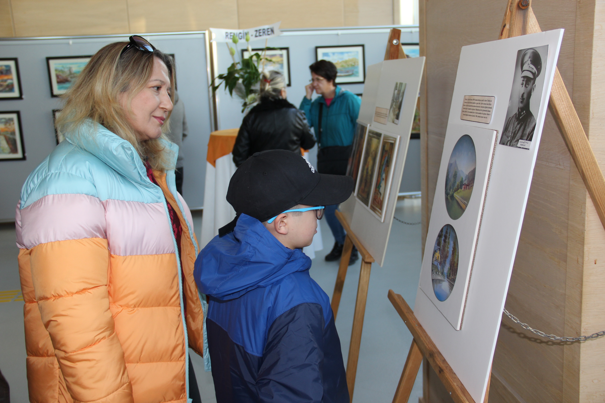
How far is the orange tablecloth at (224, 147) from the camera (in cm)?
339.1
